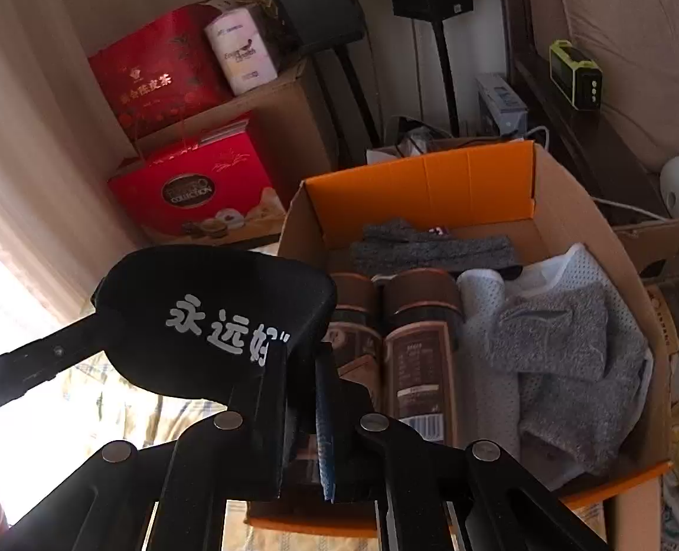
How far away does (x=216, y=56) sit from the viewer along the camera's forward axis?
562 mm

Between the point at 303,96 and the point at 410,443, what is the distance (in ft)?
2.09

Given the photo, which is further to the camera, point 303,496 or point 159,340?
point 303,496

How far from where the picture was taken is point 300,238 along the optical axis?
12.75 inches

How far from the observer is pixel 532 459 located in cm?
19.6

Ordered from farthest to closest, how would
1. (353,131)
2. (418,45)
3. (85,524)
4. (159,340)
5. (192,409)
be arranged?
(353,131) > (418,45) > (192,409) > (159,340) > (85,524)

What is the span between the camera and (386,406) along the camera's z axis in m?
0.23

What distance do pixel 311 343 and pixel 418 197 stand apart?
0.26 metres

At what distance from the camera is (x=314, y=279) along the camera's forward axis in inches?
5.79

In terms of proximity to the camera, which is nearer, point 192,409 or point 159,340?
point 159,340

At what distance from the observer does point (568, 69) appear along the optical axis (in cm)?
45.5

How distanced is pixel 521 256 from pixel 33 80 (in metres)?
0.72

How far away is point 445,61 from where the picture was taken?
29.31 inches

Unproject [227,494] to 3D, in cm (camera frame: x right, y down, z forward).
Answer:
(-2.3, 4.8, 6.5)

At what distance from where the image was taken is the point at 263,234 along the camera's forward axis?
2.360 feet

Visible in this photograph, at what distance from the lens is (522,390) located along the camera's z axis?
0.712 ft

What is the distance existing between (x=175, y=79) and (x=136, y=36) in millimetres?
118

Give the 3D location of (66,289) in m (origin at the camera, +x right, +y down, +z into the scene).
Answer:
(-0.420, 0.028, 0.448)

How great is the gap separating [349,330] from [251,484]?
0.19 metres

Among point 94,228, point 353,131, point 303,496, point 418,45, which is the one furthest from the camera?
point 353,131

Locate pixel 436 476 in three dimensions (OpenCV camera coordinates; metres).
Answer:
(0.023, 0.045, 0.071)

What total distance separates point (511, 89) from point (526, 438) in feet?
2.80

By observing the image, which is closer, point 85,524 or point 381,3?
point 85,524
